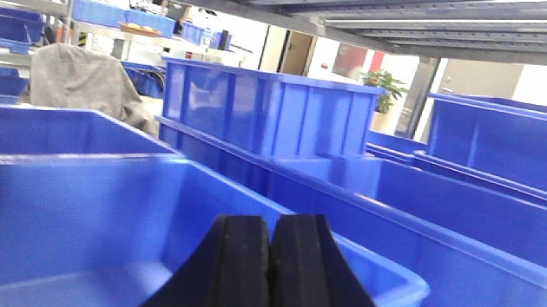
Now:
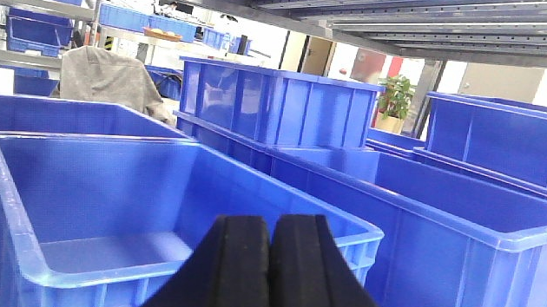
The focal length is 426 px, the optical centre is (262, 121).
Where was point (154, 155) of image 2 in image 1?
[137, 176]
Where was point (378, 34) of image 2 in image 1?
[373, 31]
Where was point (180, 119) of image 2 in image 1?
[163, 125]
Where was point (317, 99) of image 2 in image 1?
[316, 104]
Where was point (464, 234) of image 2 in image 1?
[506, 271]
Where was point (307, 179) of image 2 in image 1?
[312, 198]
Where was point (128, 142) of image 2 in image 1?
[107, 163]
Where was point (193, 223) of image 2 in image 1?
[184, 252]
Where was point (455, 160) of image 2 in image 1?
[459, 165]
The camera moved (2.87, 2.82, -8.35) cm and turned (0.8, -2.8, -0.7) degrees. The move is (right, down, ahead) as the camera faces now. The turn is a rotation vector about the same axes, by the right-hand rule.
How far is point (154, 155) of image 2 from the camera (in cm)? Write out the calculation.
In image 1: (137, 176)
Lens distortion: small
With the camera's turn undone = (137, 176) rotated by (-0.8, 2.8, 0.7) degrees = (158, 180)
Disparity in y = 180 - 155 = 25 px
Pixels from centre = 180 - 121 = 59 px
Depth = (focal length * move down - pixels from centre * move ahead) / disparity = (426 * 2.82 - 59 * (-8.35)) / 25 = (1201.32 - (-492.65)) / 25 = 1693.97 / 25 = 67.8 cm
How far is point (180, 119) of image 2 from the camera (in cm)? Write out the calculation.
In image 1: (163, 125)
Lens distortion: small
With the camera's turn undone = (163, 125) rotated by (-0.8, 2.8, 0.7) degrees = (185, 130)
Disparity in y = 130 - 119 = 11 px
Pixels from centre = 130 - 121 = 9 px
Depth = (focal length * move down - pixels from centre * move ahead) / disparity = (426 * 2.82 - 9 * (-8.35)) / 11 = (1201.32 - (-75.15)) / 11 = 1276.47 / 11 = 116.0 cm
